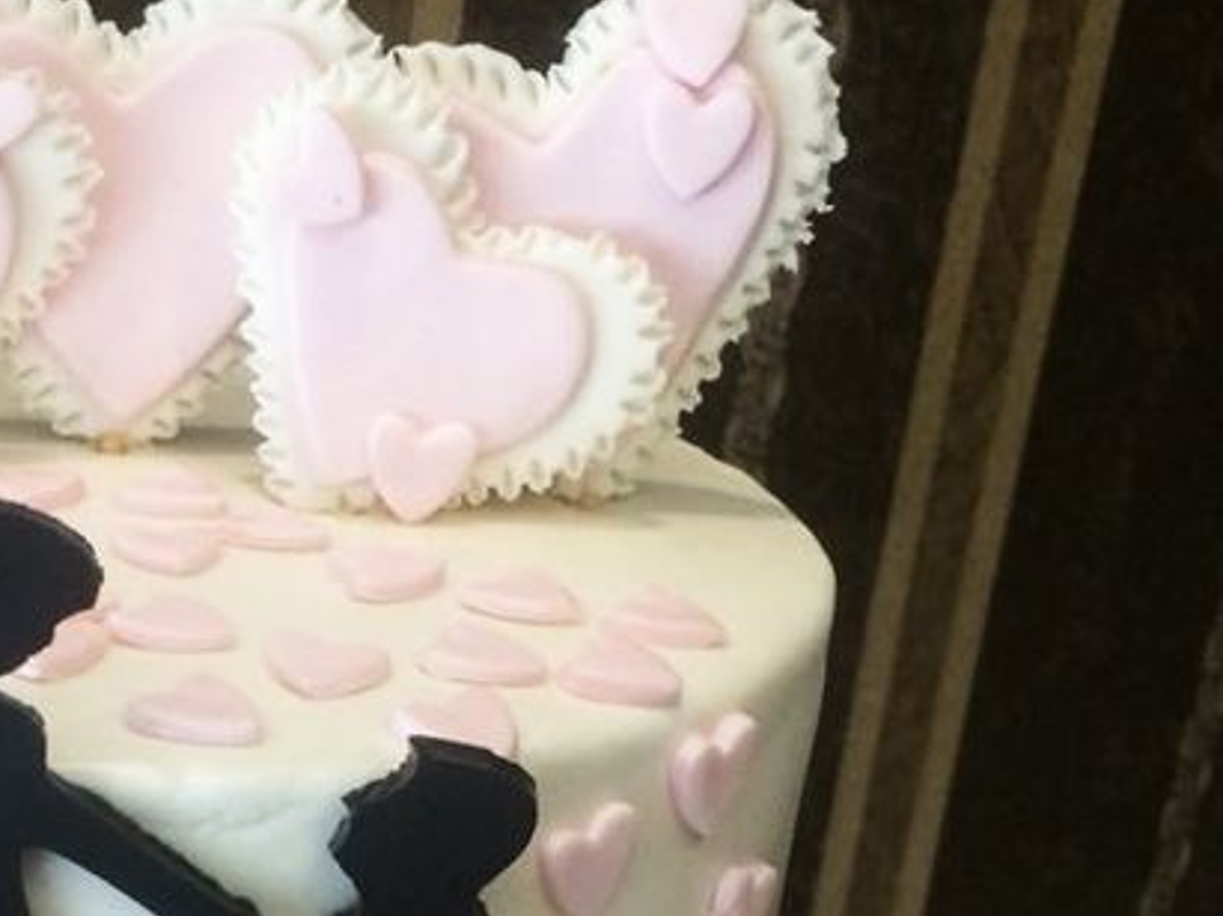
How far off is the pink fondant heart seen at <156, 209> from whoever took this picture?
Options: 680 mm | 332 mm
680 mm
